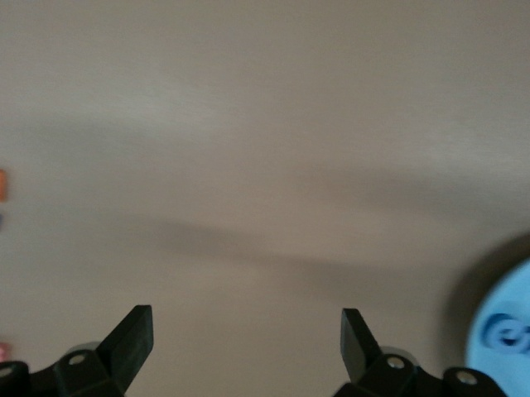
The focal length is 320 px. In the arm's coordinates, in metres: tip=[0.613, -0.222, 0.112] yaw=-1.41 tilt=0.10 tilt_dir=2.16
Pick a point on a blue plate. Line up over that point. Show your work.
Blue plate: pixel (506, 303)
Spot straight below the gripper: (268, 255)
Offset right in the picture ~ 0.197 m
Offset up in the picture ~ -0.037 m
Picture right, in the arm's axes = (cos(yaw), sin(yaw)) = (cos(-1.41), sin(-1.41)) = (0.160, -0.987)
Picture up, in the arm's axes = (-sin(yaw), cos(yaw)) = (0.987, 0.160)
Move = offset right * picture right + offset up * picture up = 0.197 * (0.160, -0.987) + (-0.037) * (0.987, 0.160) = (-0.005, -0.200) m
Goal = tip + move = (0.613, -0.222) + (-0.005, -0.200) = (0.608, -0.422) m
Distance to move = sqrt((-0.005)**2 + (-0.200)**2) = 0.200 m
Lined up before moving (within 0.02 m)? 0.200 >= 0.02, so no
